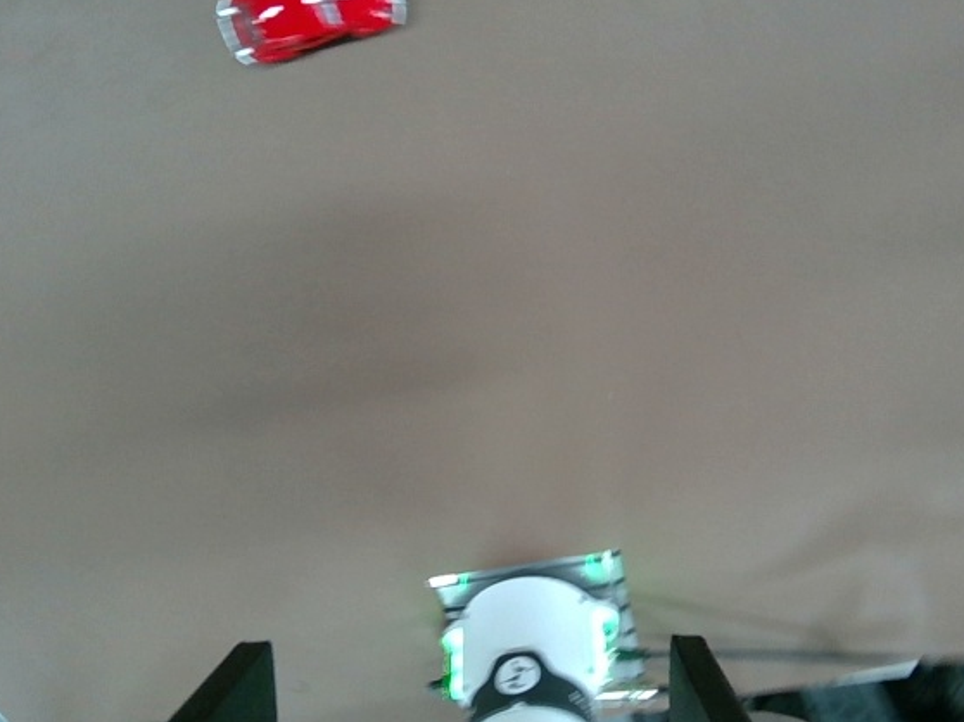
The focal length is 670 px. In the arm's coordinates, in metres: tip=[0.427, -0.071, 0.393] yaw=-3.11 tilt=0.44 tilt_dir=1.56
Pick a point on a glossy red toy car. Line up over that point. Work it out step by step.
Glossy red toy car: pixel (273, 19)
Going straight down, the gripper lands at: (512, 212)
Gap right in the picture ≈ -0.149 m
Gap up in the picture ≈ 0.133 m
Picture right, in the arm's axes = (cos(yaw), sin(yaw)) = (cos(-3.11), sin(-3.11)) = (-1.000, -0.032)
Picture up, in the arm's axes = (-sin(yaw), cos(yaw)) = (0.032, -1.000)
Move = gap right × picture right + gap up × picture up = -0.149 × (-1.000, -0.032) + 0.133 × (0.032, -1.000) = (0.153, -0.128) m
New position = tip + move = (0.427, -0.071) + (0.153, -0.128) = (0.580, -0.199) m
Length of the move = √(0.153² + (-0.128)²) = 0.199 m
Already lined up (within 0.02 m)? 0.199 ≥ 0.02, so no
